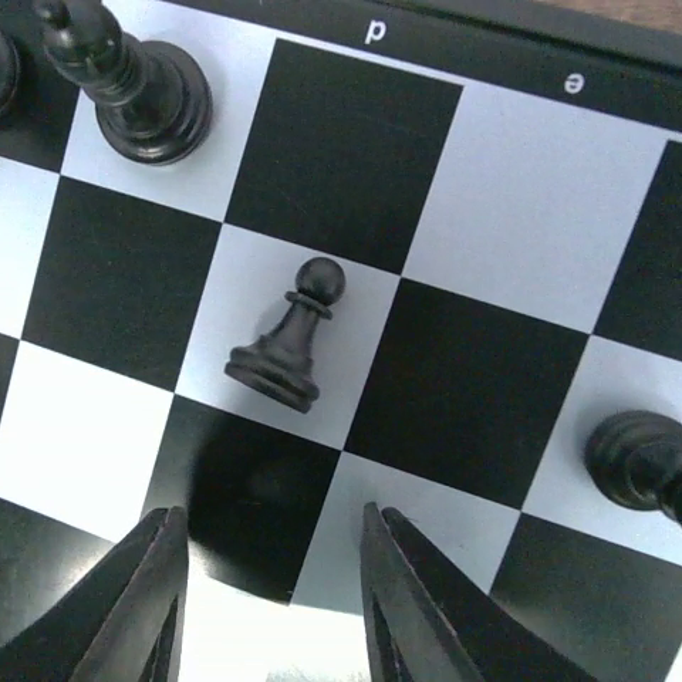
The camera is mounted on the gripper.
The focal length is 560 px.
What distance is the board at 34,299 from the robot's fingertips, in cm?
6.2 centimeters
Is the small black pawn at 644,458 positioned to the left or right of the gripper in this frame?
Right
vertical gripper-frame offset to the small black pawn at 644,458, in cm?
Up 2.2 centimeters
